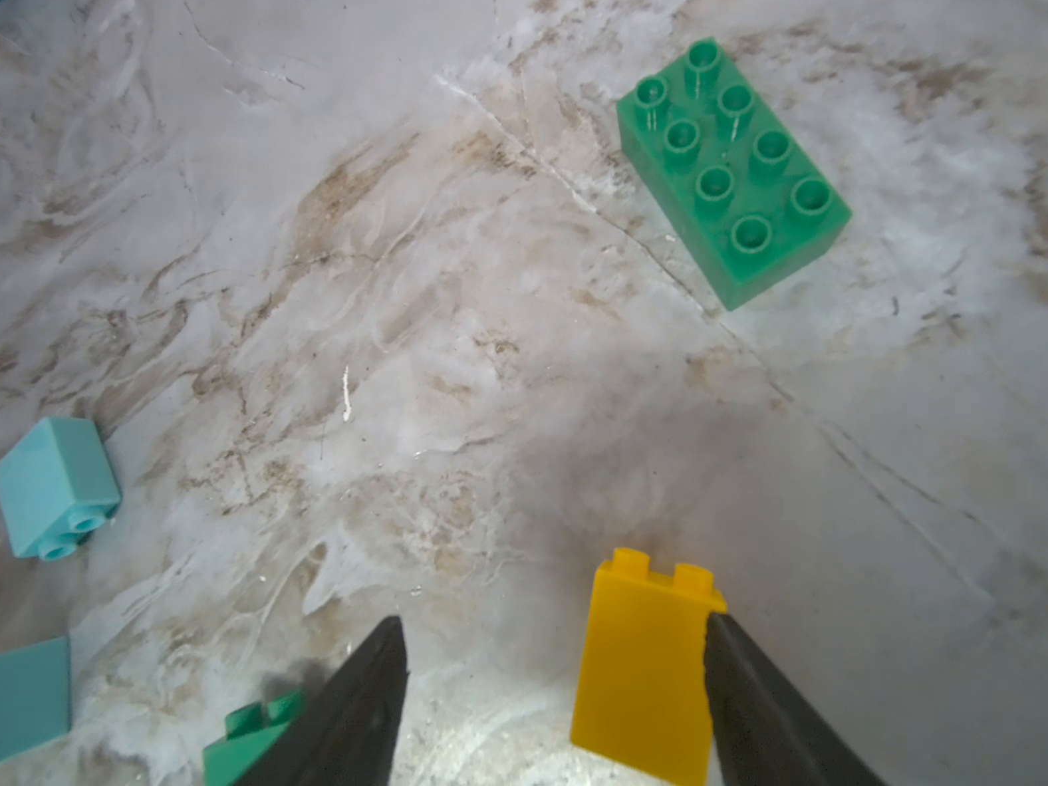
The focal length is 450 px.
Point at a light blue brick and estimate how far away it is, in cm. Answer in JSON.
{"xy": [54, 479], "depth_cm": 16.4}
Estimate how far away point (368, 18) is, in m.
0.187
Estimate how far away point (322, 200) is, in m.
0.176
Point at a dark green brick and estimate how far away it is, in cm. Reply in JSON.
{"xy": [755, 211], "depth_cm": 11.5}
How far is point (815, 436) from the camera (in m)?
0.119
